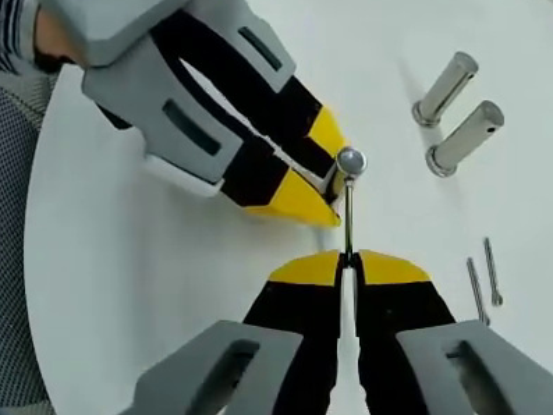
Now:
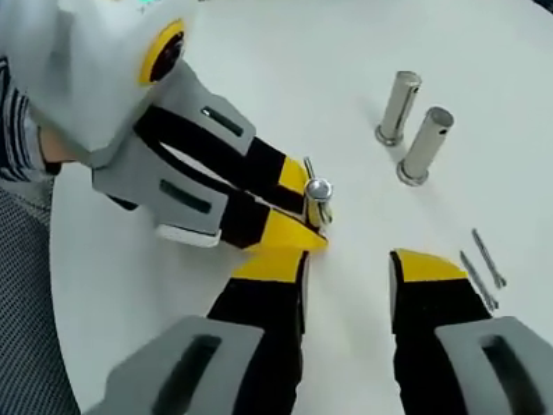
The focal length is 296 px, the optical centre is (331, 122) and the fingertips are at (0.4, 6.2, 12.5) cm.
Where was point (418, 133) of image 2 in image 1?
[462, 123]
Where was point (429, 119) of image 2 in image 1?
[480, 112]
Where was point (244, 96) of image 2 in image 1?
[287, 34]
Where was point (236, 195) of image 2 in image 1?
[253, 141]
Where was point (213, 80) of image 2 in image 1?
[258, 5]
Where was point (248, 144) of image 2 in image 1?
[284, 82]
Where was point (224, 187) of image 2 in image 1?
[242, 128]
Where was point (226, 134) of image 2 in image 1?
[261, 64]
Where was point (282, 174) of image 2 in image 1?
[313, 126]
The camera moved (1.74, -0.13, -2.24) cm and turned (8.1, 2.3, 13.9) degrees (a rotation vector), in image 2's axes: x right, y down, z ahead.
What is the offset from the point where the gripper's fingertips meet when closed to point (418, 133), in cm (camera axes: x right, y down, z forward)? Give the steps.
Same point in image 1: (462, 123)
Lens distortion: too large to triangulate
Depth ≈ 20.2 cm
Right of the camera = (x - centre x) × depth / focal length = (418 - 331) × 20.2 / 296 = 5.9 cm
Down from the camera = (y - centre y) × depth / focal length = (133 - 122) × 20.2 / 296 = 0.8 cm
Offset = (right, down, depth) - fingertips = (5.9, 0.8, 20.2) - (0.4, 6.2, 12.5) = (5.5, -5.4, 7.7) cm
Would the fingertips close on that exact spot? no
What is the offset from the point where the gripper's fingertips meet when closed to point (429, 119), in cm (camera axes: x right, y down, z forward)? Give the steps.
Same point in image 1: (480, 112)
Lens distortion: too large to triangulate
Depth ≈ 18.6 cm
Right of the camera ≈ 6.4 cm
Down from the camera ≈ -0.2 cm
Offset = (right, down, depth) - fingertips = (6.4, -0.2, 18.6) - (0.4, 6.2, 12.5) = (6.0, -6.4, 6.1) cm
Would the fingertips close on that exact spot? no
